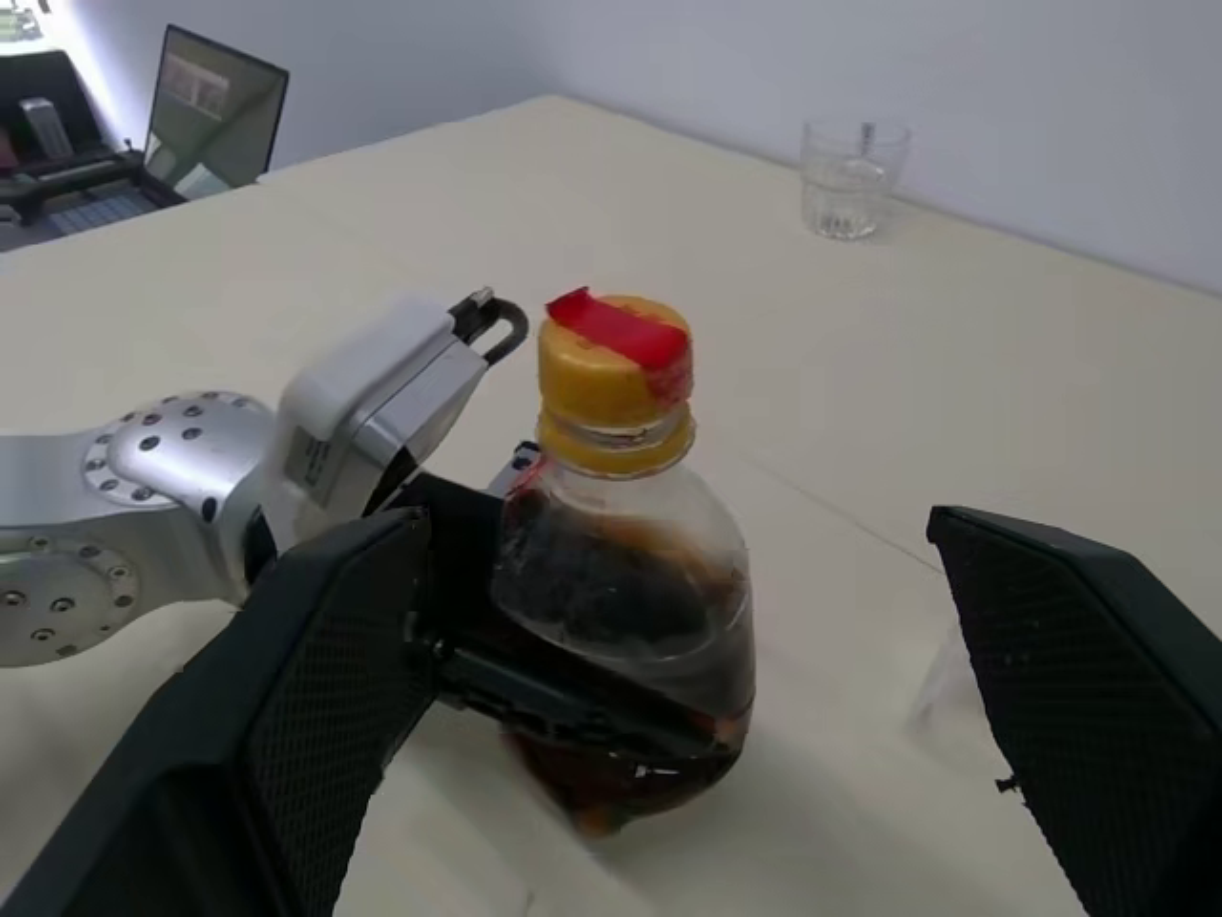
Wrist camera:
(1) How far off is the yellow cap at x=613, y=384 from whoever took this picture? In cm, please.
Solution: ~12.7 cm
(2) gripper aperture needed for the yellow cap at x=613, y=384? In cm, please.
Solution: ~2.8 cm
